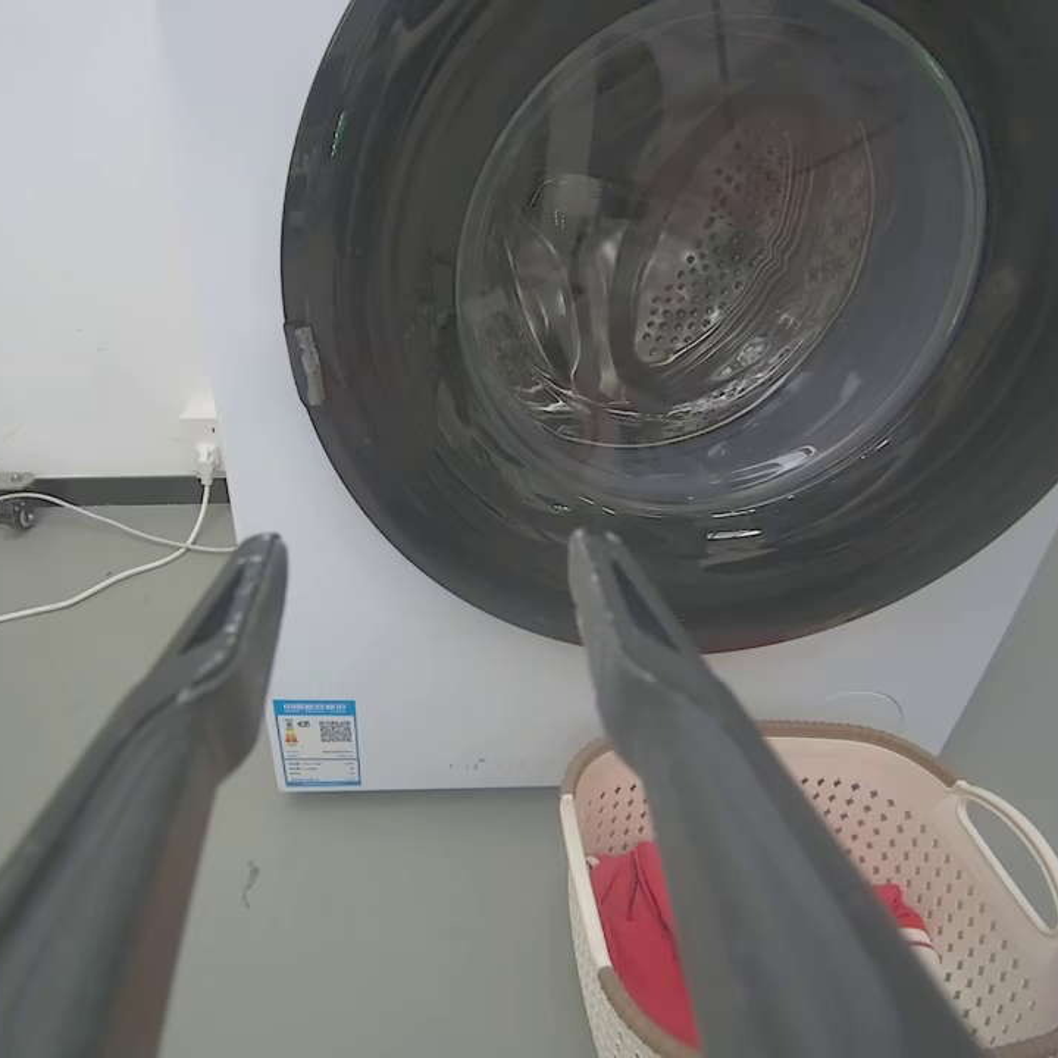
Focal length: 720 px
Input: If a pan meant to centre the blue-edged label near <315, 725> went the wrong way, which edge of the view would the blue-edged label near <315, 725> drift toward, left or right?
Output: Left.
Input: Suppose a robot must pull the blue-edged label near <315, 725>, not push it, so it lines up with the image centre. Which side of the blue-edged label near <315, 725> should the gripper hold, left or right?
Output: Right.
